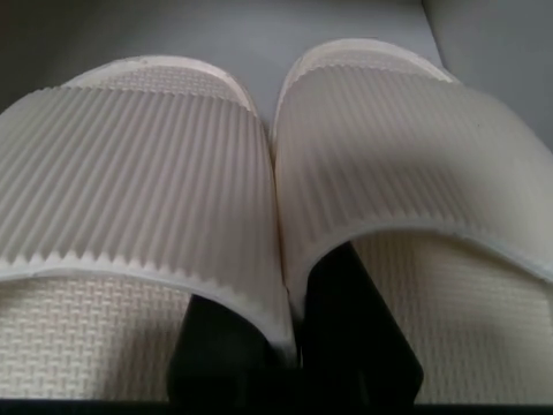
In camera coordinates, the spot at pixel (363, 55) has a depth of 16.7 centimetres.
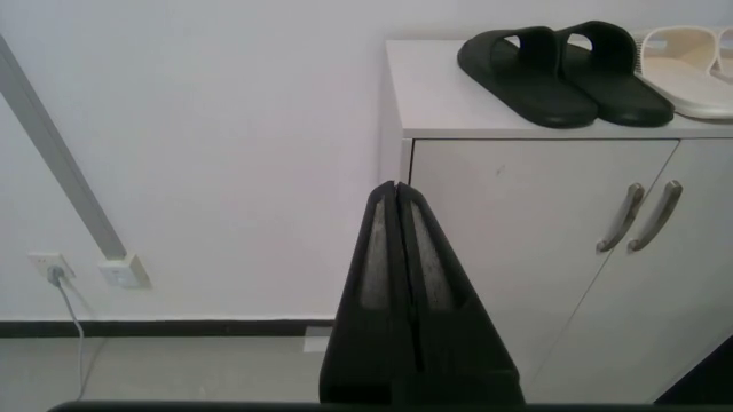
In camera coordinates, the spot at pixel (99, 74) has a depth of 61.9 centimetres.
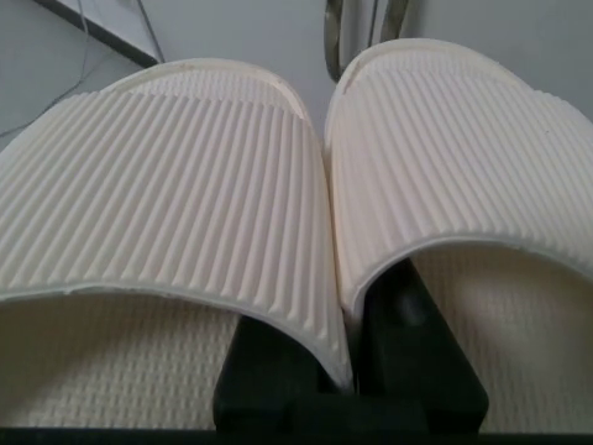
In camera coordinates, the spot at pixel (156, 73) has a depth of 16.1 centimetres.
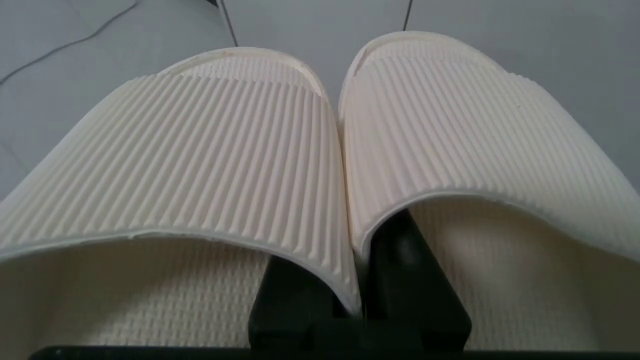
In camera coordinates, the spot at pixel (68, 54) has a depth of 99.3 centimetres.
